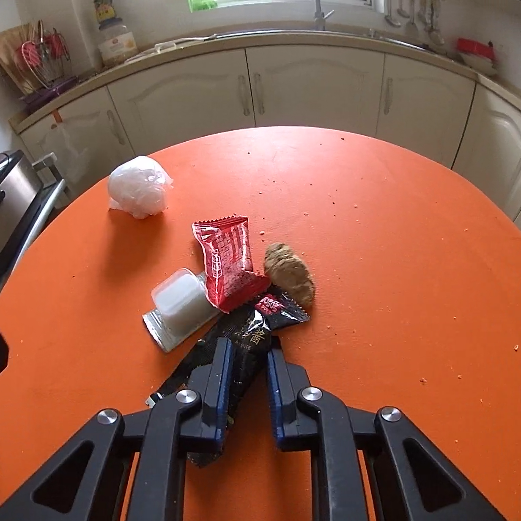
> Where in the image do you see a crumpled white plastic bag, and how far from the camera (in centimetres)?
<139, 188>, 17.2 cm
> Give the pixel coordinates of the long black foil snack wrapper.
<238, 359>
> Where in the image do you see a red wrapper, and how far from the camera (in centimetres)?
<228, 262>, 15.5 cm
